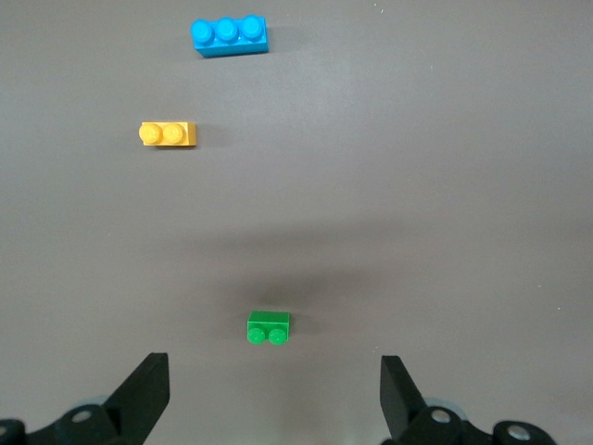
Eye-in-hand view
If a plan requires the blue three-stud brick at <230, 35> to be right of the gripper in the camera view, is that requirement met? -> no
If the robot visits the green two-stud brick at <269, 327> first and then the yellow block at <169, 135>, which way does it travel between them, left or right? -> left
